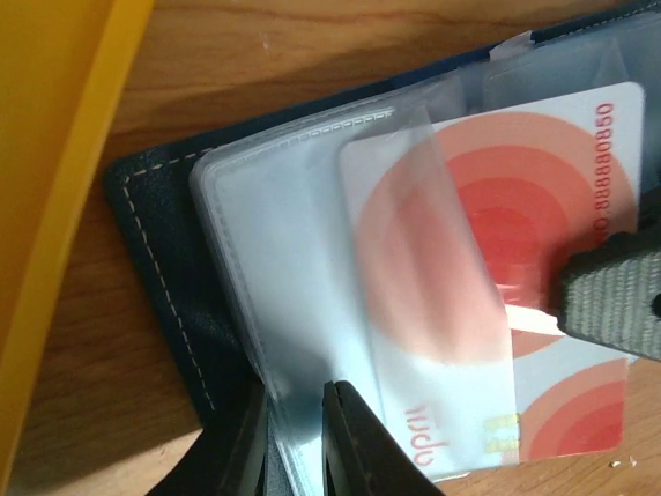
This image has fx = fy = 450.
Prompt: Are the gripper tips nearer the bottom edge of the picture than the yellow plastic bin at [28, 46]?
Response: yep

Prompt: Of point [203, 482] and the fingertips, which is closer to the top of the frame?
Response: the fingertips

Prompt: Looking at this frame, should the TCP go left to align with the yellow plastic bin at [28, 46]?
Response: yep

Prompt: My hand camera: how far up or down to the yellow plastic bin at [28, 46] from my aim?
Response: up: 7.0 cm

